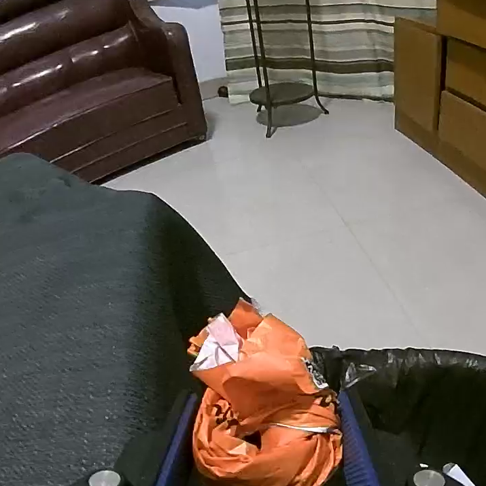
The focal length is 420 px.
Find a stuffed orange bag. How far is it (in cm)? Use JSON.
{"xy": [267, 428], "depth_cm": 10.2}
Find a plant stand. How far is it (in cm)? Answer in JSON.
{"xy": [267, 96], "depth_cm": 156.5}
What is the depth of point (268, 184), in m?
1.349
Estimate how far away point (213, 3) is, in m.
1.695
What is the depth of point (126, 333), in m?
0.169
